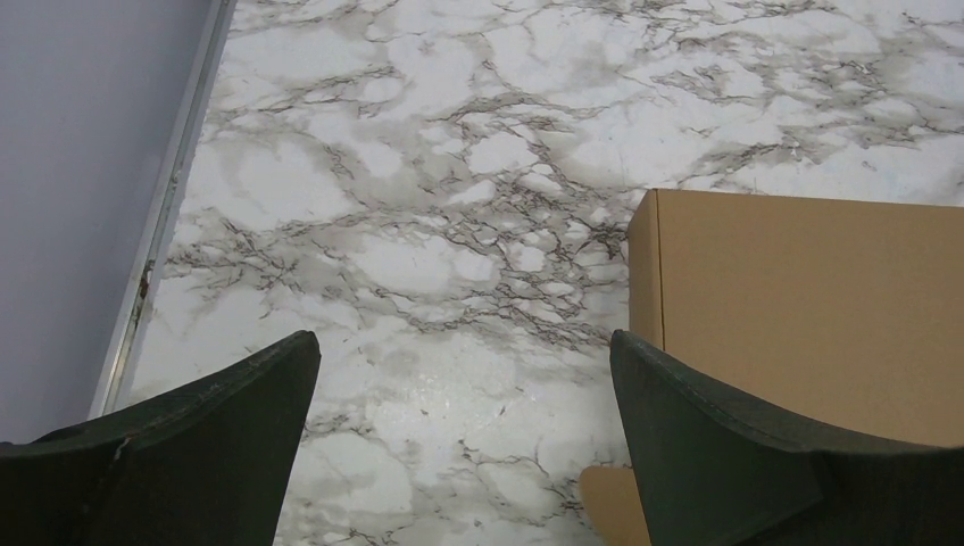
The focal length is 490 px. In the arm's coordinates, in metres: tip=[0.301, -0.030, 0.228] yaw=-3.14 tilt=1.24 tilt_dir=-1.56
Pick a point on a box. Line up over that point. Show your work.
Box: pixel (798, 292)
Going straight down, the gripper lands at: (480, 415)
Gap right in the image ≈ 0.202 m
Gap up in the image ≈ 0.065 m
Image right, in the arm's axes = (cos(yaw), sin(yaw)) = (cos(-3.14), sin(-3.14)) = (-1.000, -0.002)
Image up, in the arm's axes = (-sin(yaw), cos(yaw)) = (0.002, -1.000)
Move = gap right × image right + gap up × image up = 0.202 × (-1.000, -0.002) + 0.065 × (0.002, -1.000) = (-0.202, -0.065) m
Target = tip + move = (0.301, -0.030) + (-0.202, -0.065) = (0.099, -0.095) m
Length of the move = √((-0.202)² + (-0.065)²) = 0.212 m
Lined up to begin with (within 0.02 m)? 0.212 ≥ 0.02, so no
